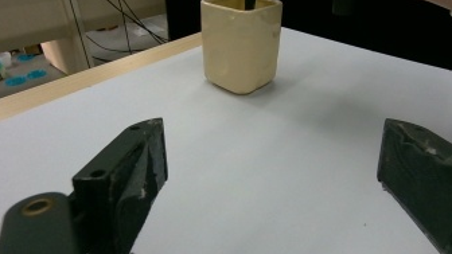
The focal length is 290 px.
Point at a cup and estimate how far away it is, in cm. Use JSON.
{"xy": [240, 42], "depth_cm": 34.2}
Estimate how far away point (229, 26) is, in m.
0.337
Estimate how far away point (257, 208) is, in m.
0.240
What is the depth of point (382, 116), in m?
0.367
